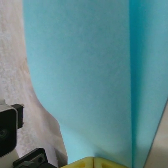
the paper located at (86, 63) range from camera: 6.9 cm.
up/down move to align with the paper located at (86, 63) (tool frame): 5.7 cm up.
the paper located at (86, 63) lateral displacement: 0.4 cm left.
